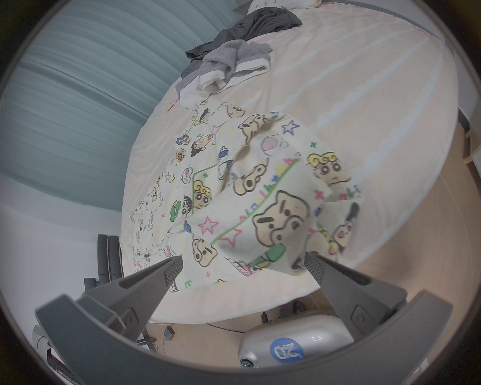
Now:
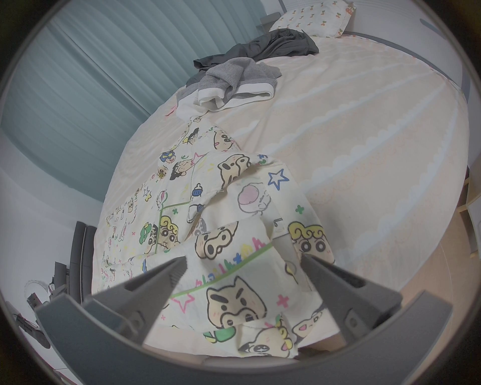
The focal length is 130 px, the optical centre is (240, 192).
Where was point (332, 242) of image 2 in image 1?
[345, 163]
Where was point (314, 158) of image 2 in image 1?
[316, 108]
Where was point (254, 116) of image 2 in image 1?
[257, 87]
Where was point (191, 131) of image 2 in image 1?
[201, 113]
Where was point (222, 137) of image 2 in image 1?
[234, 108]
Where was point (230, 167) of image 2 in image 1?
[249, 125]
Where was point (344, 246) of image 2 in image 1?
[356, 165]
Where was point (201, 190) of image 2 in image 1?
[226, 150]
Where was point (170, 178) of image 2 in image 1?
[192, 155]
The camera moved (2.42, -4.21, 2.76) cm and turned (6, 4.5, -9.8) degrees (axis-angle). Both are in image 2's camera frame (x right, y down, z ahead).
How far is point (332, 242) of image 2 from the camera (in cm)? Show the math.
Same point in image 1: (345, 163)
Lens distortion: too large to triangulate
Depth ≈ 9.4 cm
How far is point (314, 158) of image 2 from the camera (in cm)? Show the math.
Same point in image 1: (316, 108)
Lens distortion: too large to triangulate
Depth ≈ 13.5 cm
